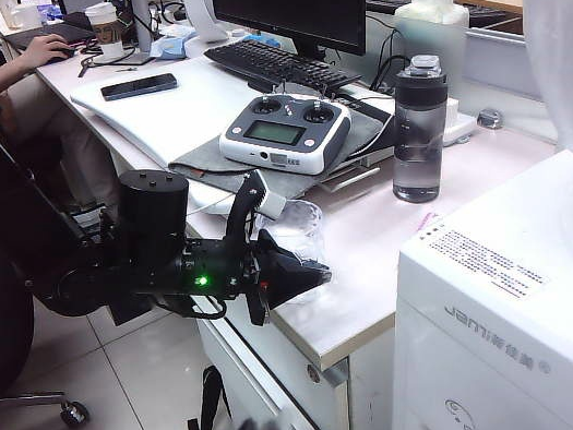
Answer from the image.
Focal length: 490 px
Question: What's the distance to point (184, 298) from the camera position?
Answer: 0.489 m.

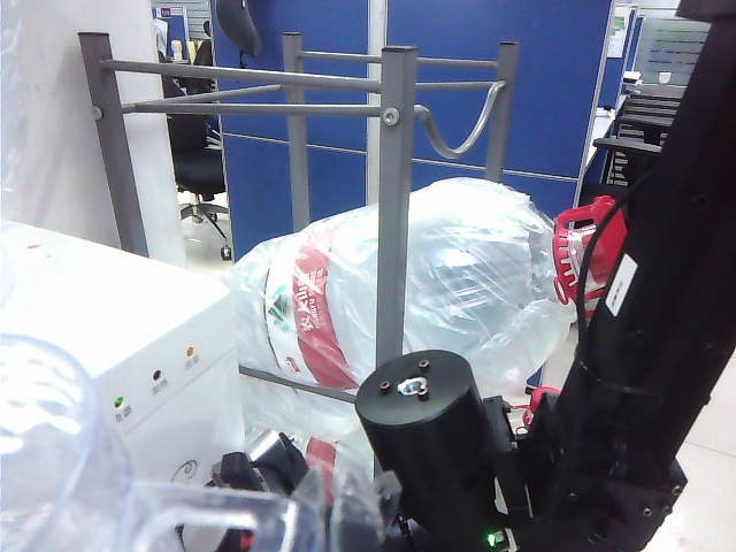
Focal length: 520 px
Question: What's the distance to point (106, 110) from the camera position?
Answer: 0.515 m.

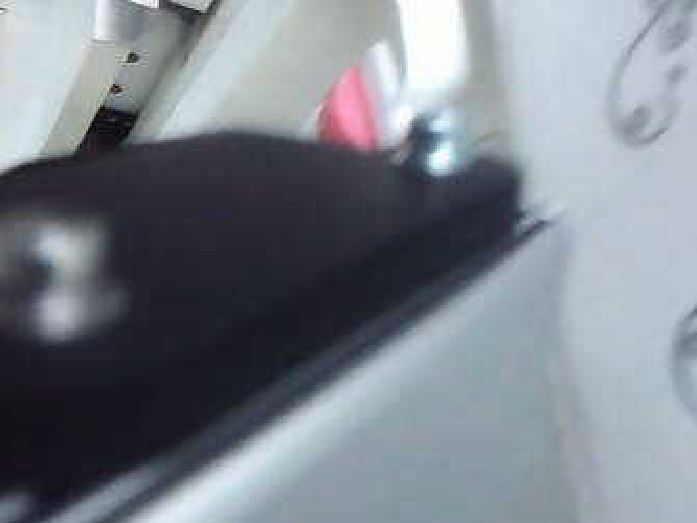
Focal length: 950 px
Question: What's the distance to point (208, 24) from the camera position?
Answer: 0.466 m.

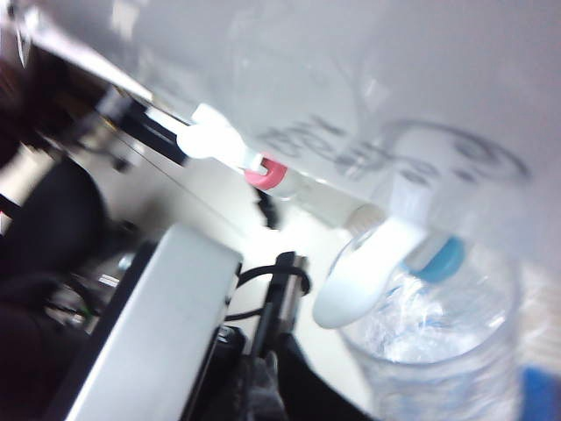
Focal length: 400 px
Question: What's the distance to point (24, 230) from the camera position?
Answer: 1.234 m.

